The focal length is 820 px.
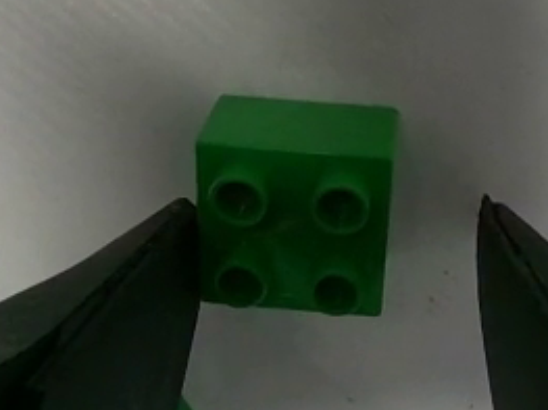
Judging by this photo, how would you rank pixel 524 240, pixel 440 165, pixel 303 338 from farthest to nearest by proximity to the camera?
1. pixel 303 338
2. pixel 440 165
3. pixel 524 240

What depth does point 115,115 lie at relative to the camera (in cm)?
15.2

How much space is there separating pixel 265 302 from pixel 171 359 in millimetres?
19

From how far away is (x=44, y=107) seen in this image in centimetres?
15.3

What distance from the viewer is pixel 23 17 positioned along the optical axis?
14.4 cm

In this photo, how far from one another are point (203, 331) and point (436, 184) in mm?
59

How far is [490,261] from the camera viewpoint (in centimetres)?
13.5

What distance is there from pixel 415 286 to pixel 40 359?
0.295 feet

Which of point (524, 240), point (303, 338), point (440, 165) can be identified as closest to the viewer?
point (524, 240)

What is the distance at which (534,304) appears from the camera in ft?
0.33

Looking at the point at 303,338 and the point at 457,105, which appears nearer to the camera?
the point at 457,105

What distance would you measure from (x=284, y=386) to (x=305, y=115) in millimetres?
67

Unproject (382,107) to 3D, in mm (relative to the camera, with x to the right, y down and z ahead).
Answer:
(19, -17, 141)

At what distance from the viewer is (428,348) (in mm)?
168

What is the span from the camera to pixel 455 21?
0.432ft

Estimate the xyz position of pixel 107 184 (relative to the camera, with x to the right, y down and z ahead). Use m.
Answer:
(-0.031, -0.004, 0.160)

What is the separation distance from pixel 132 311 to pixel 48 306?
0.01 meters

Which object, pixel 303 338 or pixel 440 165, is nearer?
pixel 440 165

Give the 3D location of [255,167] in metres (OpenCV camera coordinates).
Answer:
(-0.003, -0.006, 0.132)

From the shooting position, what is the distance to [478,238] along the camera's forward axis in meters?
0.15

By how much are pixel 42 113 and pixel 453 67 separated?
0.245 ft

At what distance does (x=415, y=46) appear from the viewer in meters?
0.14
